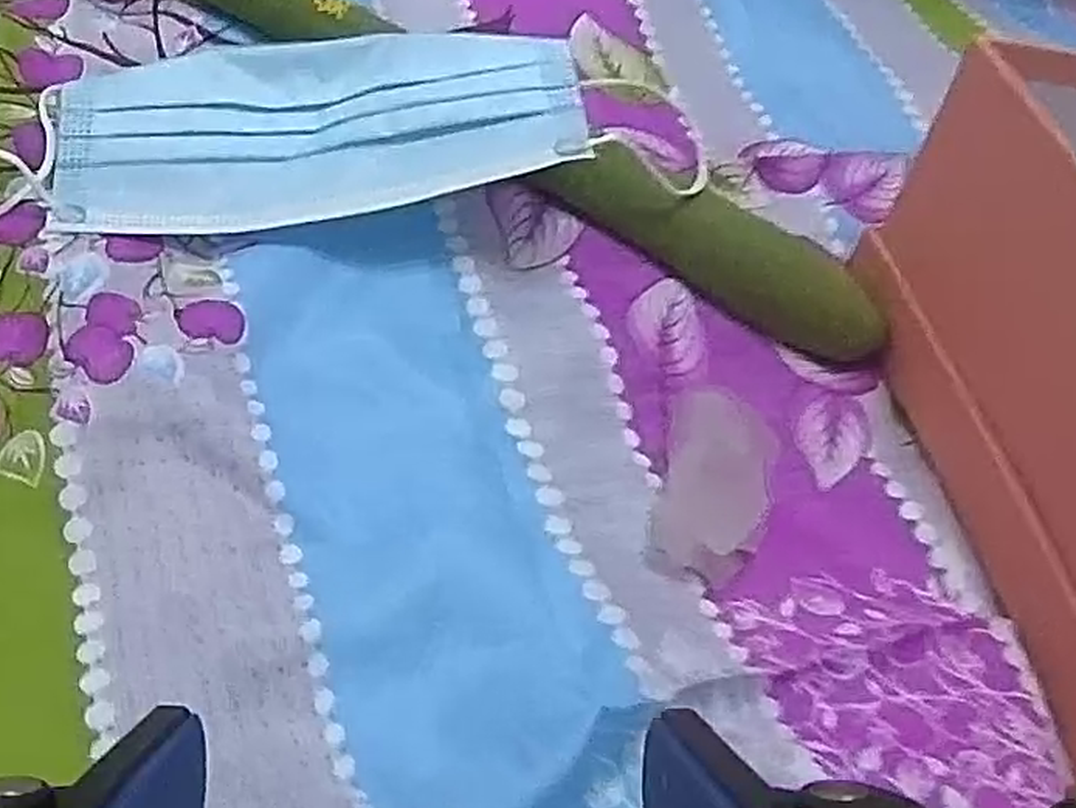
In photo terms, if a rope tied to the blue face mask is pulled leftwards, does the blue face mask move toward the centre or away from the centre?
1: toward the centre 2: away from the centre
2
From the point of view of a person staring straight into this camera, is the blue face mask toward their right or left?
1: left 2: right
2
